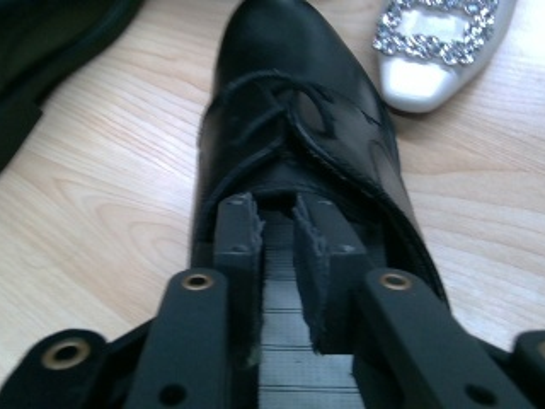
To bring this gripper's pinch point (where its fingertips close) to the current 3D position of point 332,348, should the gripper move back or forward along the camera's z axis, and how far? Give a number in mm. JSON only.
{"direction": "back", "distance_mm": 34}

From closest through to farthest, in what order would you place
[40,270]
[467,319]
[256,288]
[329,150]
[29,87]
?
[256,288] < [329,150] < [467,319] < [40,270] < [29,87]

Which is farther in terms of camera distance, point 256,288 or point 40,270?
point 40,270

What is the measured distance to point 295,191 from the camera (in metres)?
0.102

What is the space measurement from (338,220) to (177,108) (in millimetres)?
210

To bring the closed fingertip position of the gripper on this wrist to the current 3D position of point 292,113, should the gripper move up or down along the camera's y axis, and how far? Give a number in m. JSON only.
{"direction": "up", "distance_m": 0.035}

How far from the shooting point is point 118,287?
21.4 centimetres

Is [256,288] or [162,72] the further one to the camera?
[162,72]

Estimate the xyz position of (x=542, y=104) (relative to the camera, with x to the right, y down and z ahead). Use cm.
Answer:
(15.3, -5.7, 22.2)

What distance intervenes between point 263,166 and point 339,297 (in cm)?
4.9

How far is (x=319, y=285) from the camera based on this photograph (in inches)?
3.11

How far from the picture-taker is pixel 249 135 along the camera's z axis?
12.3 centimetres

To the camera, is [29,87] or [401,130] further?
[29,87]

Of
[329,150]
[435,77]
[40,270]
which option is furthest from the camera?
[40,270]

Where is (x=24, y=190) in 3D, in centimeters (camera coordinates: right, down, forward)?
(-18.1, -1.1, 25.6)

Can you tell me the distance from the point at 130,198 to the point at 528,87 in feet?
0.828

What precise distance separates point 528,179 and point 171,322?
0.212 metres

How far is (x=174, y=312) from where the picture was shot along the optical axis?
6.1cm

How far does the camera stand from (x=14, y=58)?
247 mm

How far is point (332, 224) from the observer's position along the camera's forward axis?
85mm

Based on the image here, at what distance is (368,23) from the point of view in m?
0.269

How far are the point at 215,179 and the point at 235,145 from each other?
0.016m

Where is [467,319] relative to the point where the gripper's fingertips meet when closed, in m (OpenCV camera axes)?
(0.091, 0.048, 0.068)

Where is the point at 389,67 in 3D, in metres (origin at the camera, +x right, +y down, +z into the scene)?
(0.065, -0.077, 0.213)

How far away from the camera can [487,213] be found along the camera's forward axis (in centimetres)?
20.0

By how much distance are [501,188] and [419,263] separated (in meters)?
0.121

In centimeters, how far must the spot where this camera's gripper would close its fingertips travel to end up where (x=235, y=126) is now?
4.2
